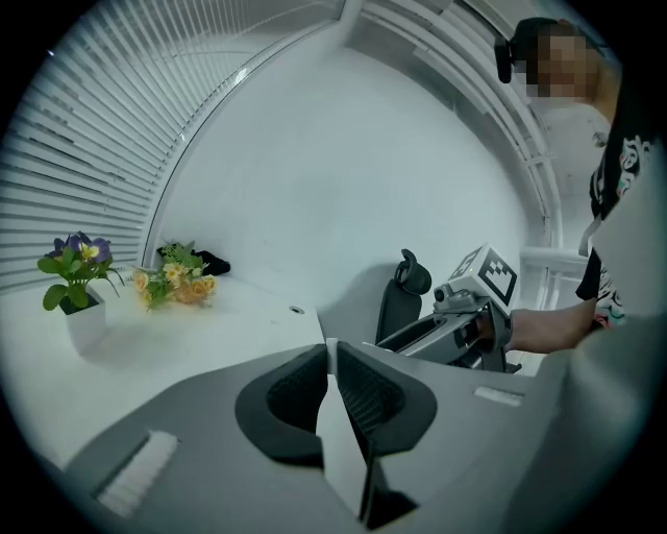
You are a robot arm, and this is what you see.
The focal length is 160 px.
**Camera-to-spot at (298, 278) range? Use a full sentence.**
The camera sees the spot at (298, 278) at a depth of 27.7 in.

**Taking the spot at (312, 375) as the reference, how far behind it is the spot at (215, 275) in depth? Use a full sentence.**
The range offset of the spot at (215, 275) beyond the spot at (312, 375) is 18.7 in.

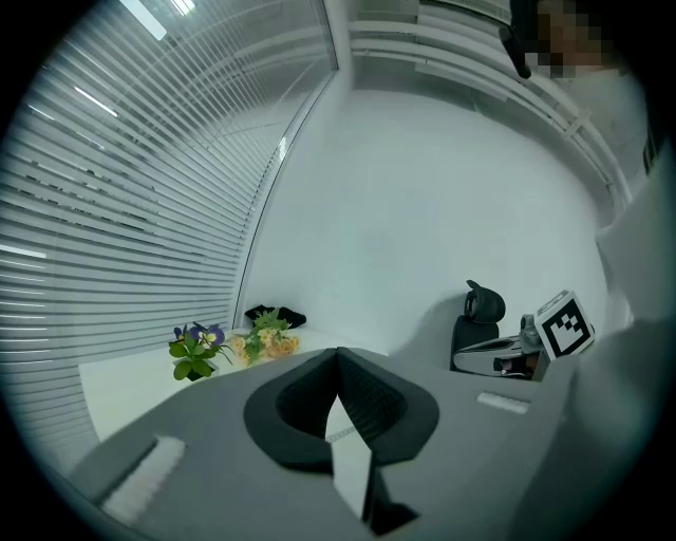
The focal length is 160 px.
**Camera-to-spot at (263, 153) range? Use a full sentence.**
The camera sees the spot at (263, 153) at a depth of 20.0 in.

**Taking the spot at (237, 213) as the reference, how far behind it is the spot at (380, 238) in depth? Use a full sentence.**
The range offset of the spot at (380, 238) beyond the spot at (237, 213) is 11.0 in.

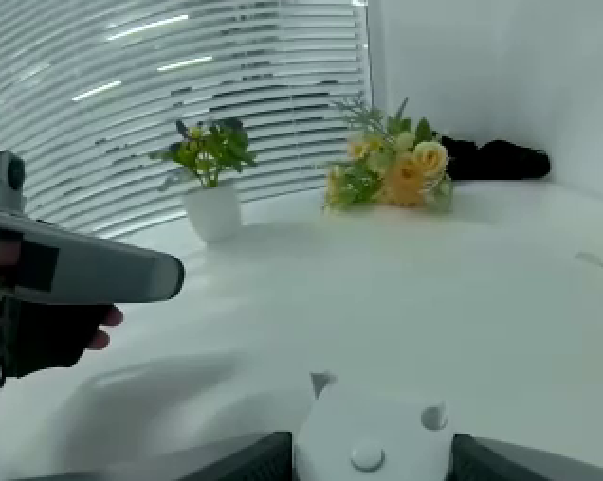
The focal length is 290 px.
**Camera-to-spot at (287, 197) range? Use a full sentence.**
The camera sees the spot at (287, 197) at a depth of 21.6 in.

**Taking the spot at (226, 409) as the reference, how far behind it is the spot at (272, 355) in depth? Use a full sentence.**
The range offset of the spot at (272, 355) beyond the spot at (226, 409) is 1.3 in.

